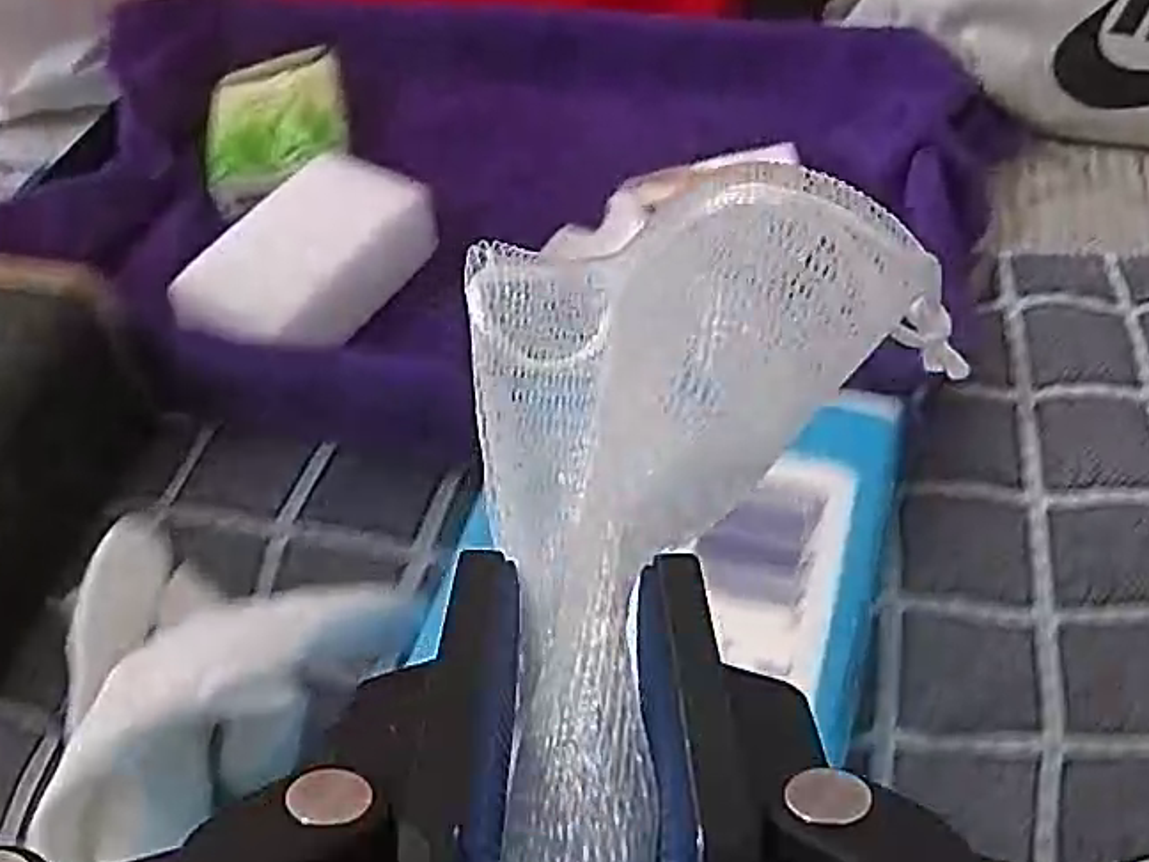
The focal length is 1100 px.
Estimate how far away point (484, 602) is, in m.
0.108
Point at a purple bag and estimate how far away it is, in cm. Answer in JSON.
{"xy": [520, 114], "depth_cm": 44.0}
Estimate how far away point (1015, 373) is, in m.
0.323
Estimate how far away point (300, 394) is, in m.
0.312
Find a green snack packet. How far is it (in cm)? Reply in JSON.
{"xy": [273, 114], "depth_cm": 41.8}
